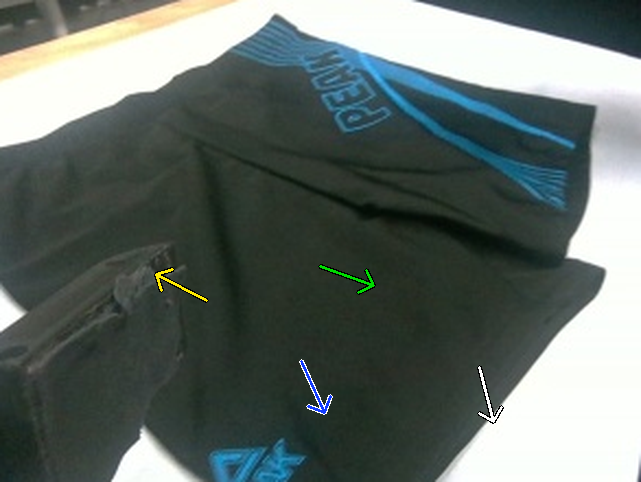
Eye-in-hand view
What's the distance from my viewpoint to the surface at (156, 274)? 8.5 cm
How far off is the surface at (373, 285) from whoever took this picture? 24.6 cm
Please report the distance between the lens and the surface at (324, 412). 19.5 cm
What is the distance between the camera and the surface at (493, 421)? 19.7 cm
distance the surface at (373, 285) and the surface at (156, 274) 17.2 cm
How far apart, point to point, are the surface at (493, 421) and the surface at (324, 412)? 7.3 cm
